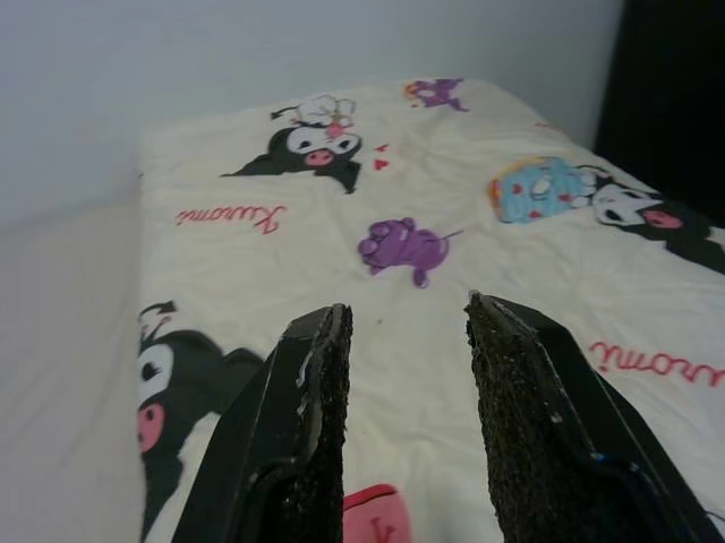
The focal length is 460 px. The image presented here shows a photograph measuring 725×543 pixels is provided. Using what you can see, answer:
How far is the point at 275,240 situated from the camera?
21.92 inches

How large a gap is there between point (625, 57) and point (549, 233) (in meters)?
0.729

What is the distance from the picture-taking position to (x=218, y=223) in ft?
1.950

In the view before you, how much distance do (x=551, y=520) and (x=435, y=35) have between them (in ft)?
2.964

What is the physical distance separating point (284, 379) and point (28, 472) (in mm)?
479

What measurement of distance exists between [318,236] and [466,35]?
1.828ft

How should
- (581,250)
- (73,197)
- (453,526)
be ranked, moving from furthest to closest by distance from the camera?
(73,197) > (581,250) > (453,526)

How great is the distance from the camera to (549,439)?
6.5 cm

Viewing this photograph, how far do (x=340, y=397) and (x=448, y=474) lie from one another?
263 mm

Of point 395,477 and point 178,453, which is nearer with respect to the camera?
point 395,477

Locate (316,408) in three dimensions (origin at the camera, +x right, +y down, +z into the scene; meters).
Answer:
(-0.007, 0.020, 0.067)

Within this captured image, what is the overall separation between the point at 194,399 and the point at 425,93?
0.624m

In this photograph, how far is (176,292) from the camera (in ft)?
1.669

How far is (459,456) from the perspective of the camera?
323 millimetres

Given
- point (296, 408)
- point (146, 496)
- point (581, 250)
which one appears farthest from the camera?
point (581, 250)

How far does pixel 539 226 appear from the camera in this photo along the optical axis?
1.680 ft

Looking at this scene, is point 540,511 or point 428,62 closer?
point 540,511

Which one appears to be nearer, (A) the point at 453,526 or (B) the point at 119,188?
(A) the point at 453,526

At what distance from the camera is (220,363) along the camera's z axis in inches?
16.53

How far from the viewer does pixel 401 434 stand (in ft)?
1.119

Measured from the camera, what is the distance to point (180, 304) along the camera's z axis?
49.1cm

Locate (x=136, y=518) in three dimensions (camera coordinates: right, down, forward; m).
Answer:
(-0.185, 0.199, 0.369)

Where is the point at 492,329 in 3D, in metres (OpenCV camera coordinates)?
(0.025, 0.012, 0.092)
